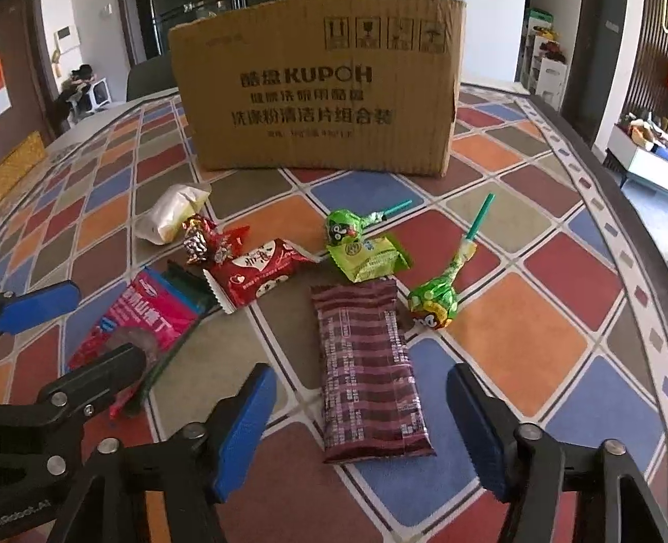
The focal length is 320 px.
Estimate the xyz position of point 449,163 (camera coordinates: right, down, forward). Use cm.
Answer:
(10.4, -10.0, 26.6)

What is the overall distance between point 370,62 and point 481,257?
6.01 inches

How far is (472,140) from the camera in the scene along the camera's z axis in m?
0.30

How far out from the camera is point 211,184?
0.900 ft

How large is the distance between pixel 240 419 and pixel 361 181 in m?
0.21

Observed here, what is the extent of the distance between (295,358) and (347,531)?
0.279 feet

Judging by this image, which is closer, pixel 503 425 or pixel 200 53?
pixel 503 425

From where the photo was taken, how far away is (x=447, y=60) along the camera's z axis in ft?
0.56

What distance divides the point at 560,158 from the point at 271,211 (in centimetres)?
31.9

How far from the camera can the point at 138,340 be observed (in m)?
0.14

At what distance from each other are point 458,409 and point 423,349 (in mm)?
56

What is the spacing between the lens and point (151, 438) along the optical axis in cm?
12.4

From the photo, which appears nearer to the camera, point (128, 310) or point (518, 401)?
point (518, 401)

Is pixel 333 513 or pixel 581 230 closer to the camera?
pixel 333 513

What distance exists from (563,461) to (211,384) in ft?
0.49

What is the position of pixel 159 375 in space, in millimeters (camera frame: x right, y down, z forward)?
(-97, 55, 148)

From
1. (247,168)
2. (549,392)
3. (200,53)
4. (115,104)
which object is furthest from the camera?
(115,104)

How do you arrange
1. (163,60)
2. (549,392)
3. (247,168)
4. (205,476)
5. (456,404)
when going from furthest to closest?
(163,60)
(247,168)
(549,392)
(456,404)
(205,476)

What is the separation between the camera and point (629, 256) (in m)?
0.17

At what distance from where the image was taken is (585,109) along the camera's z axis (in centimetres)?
200.6

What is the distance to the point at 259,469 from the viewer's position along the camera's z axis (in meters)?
0.11

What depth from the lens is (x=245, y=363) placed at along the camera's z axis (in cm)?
15.1

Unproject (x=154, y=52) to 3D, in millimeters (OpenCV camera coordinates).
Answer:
(-1157, -1366, 1398)
